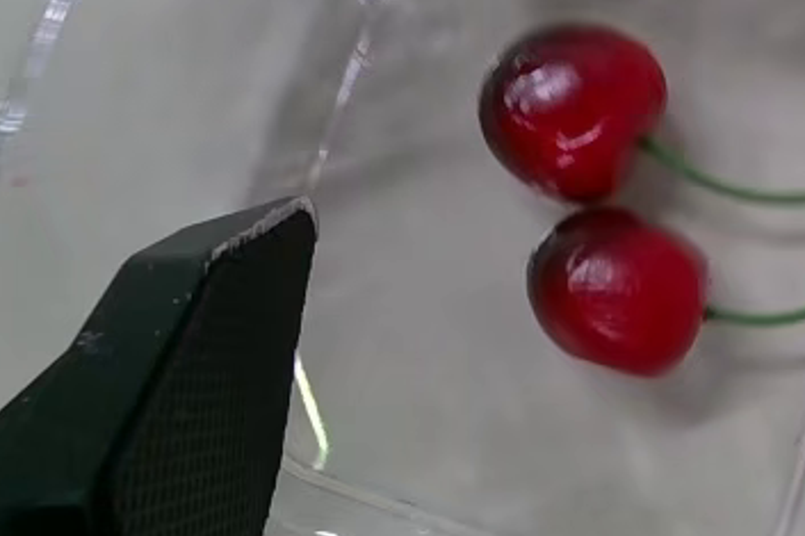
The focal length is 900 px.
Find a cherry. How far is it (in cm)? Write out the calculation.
Location: (571, 99)
Edge pixels: (522, 180), (614, 31)
Span in pixels = sqrt((614 - 522)**2 + (180 - 31)**2) = 175 px
Real span ~ 3.0 cm
Distance = focal length * real span / span in pixels = 900 * 3.0 / 175 = 15.4 cm
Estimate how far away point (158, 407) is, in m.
0.06
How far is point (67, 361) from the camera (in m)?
0.06
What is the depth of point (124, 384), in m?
0.06
